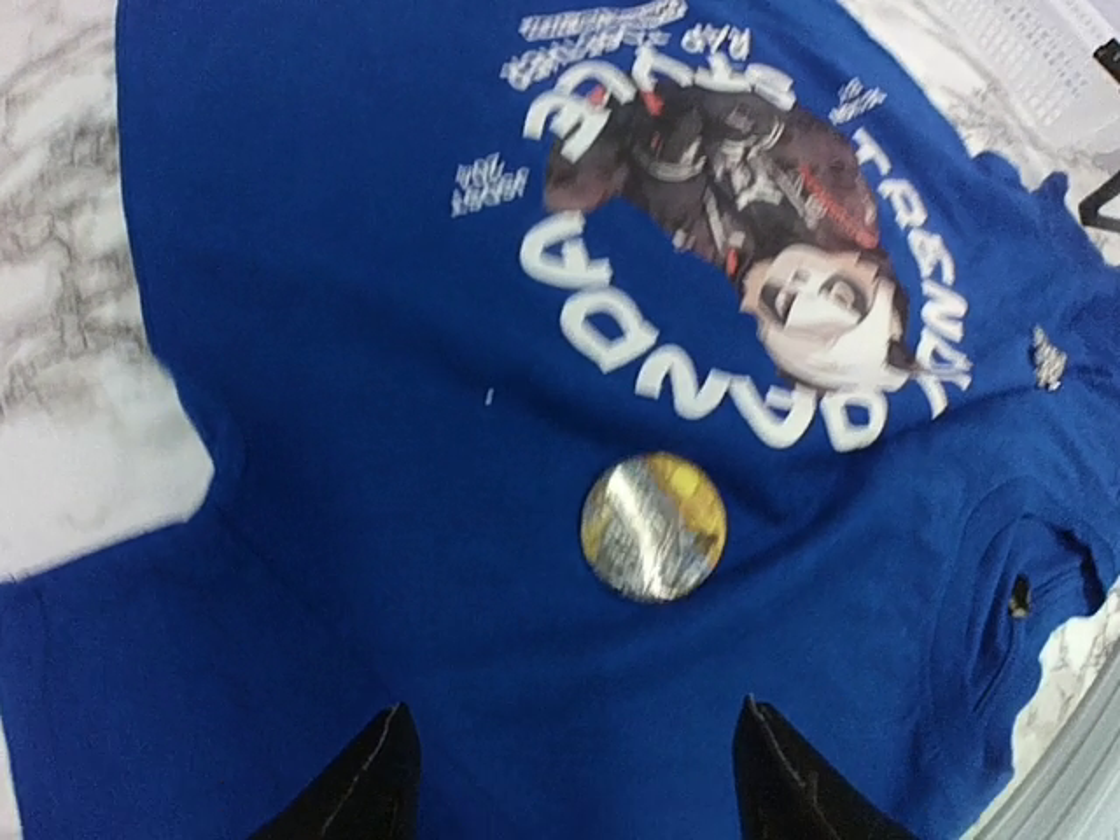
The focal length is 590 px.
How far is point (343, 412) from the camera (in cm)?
16.3
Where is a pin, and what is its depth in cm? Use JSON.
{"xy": [655, 515], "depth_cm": 17.4}
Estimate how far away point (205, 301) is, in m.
0.16
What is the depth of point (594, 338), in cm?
18.8
